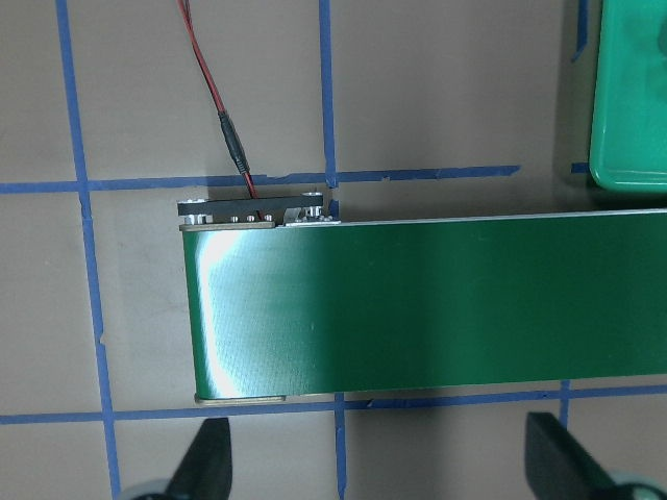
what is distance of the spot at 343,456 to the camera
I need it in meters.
0.530 m

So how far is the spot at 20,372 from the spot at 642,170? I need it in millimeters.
666 mm

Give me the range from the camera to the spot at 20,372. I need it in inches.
19.7 in

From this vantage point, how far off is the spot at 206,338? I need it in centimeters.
42.3 cm

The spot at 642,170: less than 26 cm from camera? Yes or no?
no

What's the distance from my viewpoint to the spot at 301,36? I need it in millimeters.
449 mm

